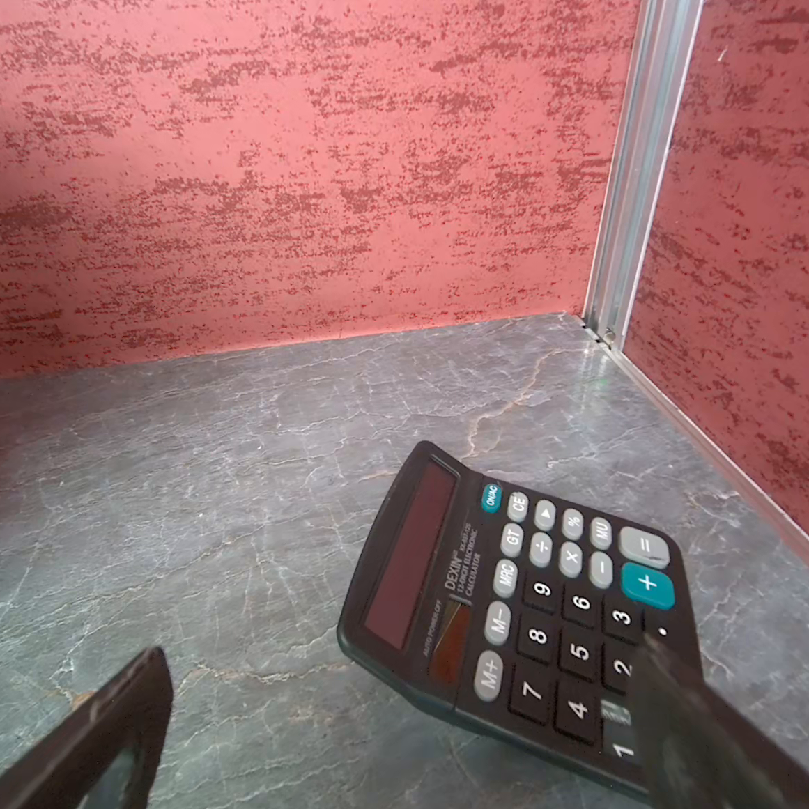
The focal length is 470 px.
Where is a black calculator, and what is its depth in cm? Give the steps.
Pixel: (509, 594)
Endpoints: (481, 733), (575, 502)
Apparent size = sqrt((575 - 481)^2 + (733 - 502)^2) = 249 px
Real size: about 11.8 cm
Distance from the camera = focal length * real size / apparent size = 470 * 11.8 / 249 = 22.3 cm
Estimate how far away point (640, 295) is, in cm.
46.2
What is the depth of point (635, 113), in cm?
39.8
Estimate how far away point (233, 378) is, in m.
0.41
